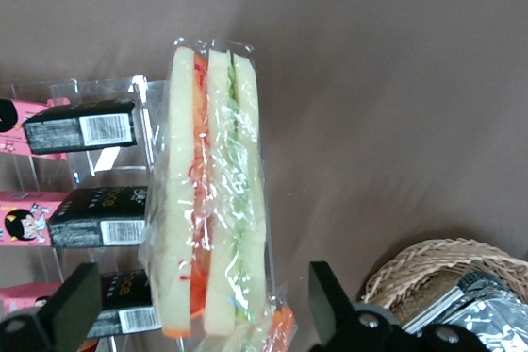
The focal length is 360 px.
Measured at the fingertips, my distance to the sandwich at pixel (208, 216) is 21 millimetres.
